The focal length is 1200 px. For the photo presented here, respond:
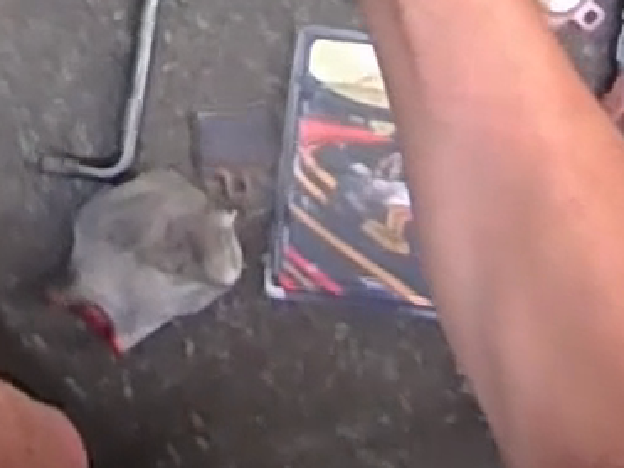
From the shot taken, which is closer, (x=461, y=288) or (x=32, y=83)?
(x=461, y=288)

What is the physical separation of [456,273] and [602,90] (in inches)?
13.60

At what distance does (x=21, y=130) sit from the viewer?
2.416 feet

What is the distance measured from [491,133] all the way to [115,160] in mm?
364

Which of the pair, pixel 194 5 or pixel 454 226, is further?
pixel 194 5

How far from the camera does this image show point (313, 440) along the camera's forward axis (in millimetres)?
782

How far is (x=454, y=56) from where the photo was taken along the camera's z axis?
0.427 m

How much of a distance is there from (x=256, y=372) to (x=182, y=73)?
0.196 m

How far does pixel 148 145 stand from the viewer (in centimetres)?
74.2

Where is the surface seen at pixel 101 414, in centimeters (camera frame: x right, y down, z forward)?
(-13.4, 11.5, 76.1)

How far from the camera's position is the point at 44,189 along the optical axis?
2.441ft

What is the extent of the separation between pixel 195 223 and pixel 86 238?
2.78 inches

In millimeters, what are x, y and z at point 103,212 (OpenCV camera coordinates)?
(-126, -12, 722)

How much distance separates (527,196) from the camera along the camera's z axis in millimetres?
421

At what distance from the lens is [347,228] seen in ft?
2.487

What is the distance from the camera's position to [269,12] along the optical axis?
0.739m

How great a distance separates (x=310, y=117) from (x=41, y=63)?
171 mm

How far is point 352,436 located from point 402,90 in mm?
380

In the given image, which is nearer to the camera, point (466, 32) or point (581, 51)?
point (466, 32)

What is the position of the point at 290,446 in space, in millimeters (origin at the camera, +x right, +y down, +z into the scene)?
(-15, 135, 782)

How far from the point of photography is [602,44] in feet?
2.456
